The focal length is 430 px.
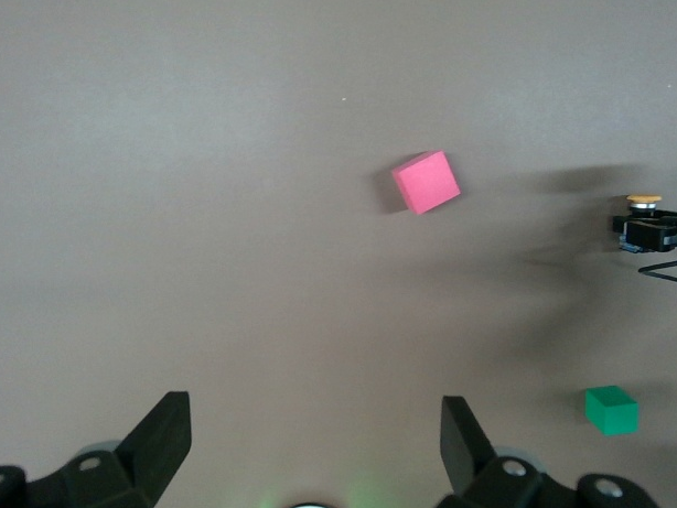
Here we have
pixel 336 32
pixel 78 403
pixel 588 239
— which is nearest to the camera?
pixel 336 32

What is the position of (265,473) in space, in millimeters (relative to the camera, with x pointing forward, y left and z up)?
(683, 118, -354)

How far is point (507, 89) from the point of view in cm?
55.9

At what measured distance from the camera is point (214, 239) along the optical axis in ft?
1.96

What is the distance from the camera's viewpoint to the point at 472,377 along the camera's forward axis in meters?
0.65

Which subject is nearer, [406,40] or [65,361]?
[406,40]

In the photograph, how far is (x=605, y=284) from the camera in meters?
0.62

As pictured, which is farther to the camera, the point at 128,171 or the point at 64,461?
the point at 64,461

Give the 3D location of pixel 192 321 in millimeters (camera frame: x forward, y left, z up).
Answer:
(623, 213, -98)

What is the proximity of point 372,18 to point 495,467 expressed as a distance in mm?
556

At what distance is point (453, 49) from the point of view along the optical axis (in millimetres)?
546

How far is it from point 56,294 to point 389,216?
487 mm

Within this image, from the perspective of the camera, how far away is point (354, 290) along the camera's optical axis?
61.7 centimetres

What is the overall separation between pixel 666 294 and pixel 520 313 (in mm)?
222

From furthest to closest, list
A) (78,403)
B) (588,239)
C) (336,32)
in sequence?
(78,403) → (588,239) → (336,32)

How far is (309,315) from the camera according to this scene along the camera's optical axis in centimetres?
62.4

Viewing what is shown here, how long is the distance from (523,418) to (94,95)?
2.546 feet

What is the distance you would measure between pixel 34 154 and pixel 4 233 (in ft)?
0.39

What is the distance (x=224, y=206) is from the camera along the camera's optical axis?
586mm

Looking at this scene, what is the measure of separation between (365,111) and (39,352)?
1.920 ft

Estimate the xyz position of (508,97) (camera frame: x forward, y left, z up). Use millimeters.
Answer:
(561, -225, 207)

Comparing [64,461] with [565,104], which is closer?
[565,104]

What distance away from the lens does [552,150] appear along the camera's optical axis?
578mm
